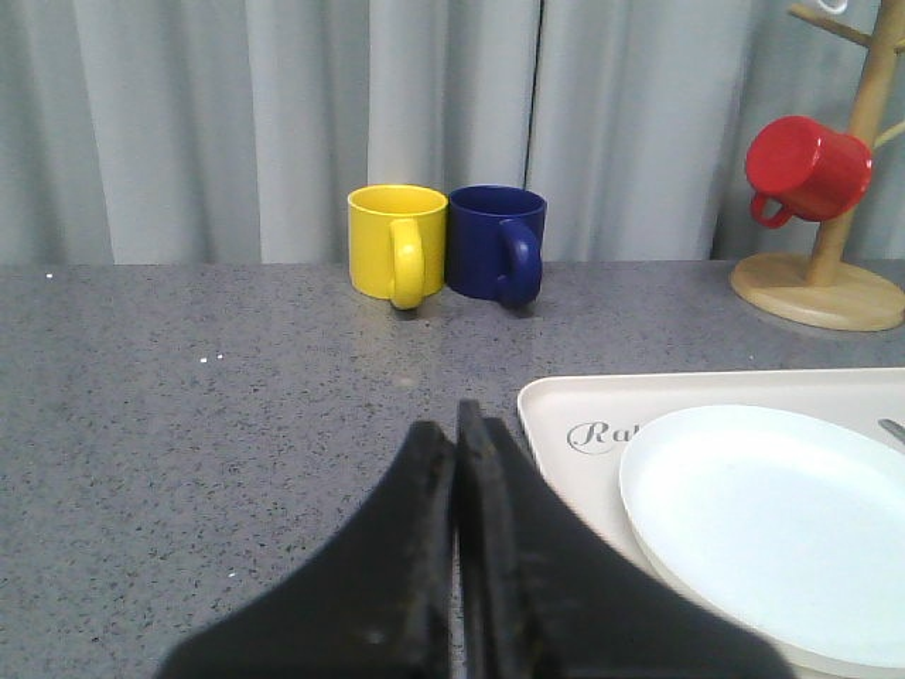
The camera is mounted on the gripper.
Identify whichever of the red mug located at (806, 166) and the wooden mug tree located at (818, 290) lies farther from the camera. The more distant is the wooden mug tree.
